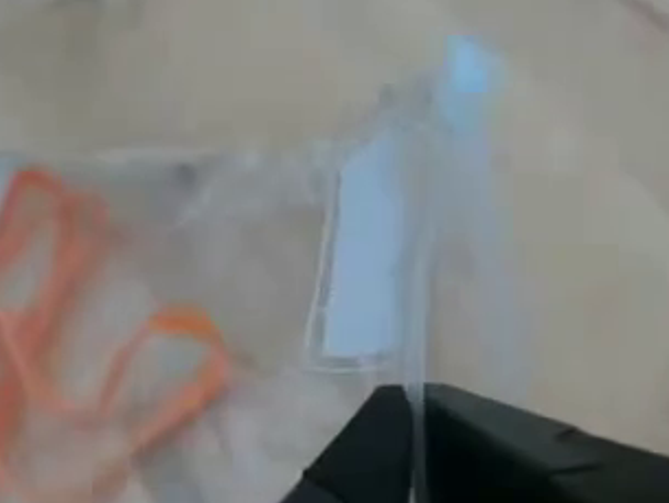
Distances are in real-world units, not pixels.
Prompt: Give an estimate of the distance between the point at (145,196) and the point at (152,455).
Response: About 0.071 m

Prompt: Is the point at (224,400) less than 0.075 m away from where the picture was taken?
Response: No

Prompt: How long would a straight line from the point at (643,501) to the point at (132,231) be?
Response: About 0.148 m

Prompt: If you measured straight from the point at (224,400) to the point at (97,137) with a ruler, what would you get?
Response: About 0.093 m

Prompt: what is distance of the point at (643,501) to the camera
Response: About 0.053 m

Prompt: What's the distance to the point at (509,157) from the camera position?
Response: About 0.178 m

